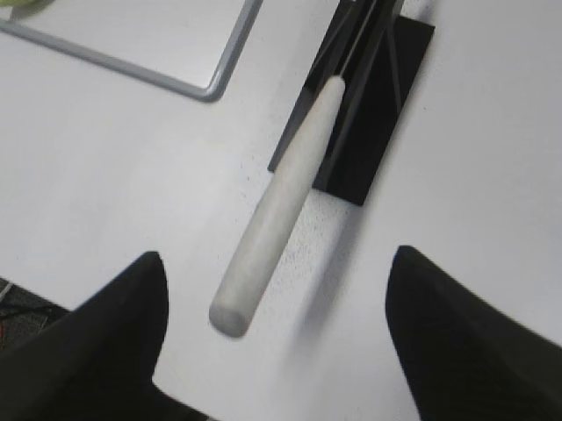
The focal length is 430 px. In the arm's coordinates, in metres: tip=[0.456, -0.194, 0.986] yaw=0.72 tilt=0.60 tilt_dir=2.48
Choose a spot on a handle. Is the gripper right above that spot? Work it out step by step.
Handle: at (266, 236)
Going straight down, the gripper lands at: (309, 272)
Gap right in the image ≈ -0.012 m
Gap up in the image ≈ 0.017 m
Image right, in the arm's axes = (cos(yaw), sin(yaw)) = (cos(0.72), sin(0.72)) = (0.752, 0.659)
Image up, in the arm's axes = (-sin(yaw), cos(yaw)) = (-0.659, 0.752)
Move = gap right × image right + gap up × image up = -0.012 × (0.752, 0.659) + 0.017 × (-0.659, 0.752) = (-0.020, 0.005) m
Target = tip + move = (0.456, -0.194) + (-0.020, 0.005) = (0.436, -0.189) m
Distance to move = √((-0.020)² + 0.005²) = 0.021 m
Lined up (within 0.02 m)? 0.021 ≥ 0.02, so no
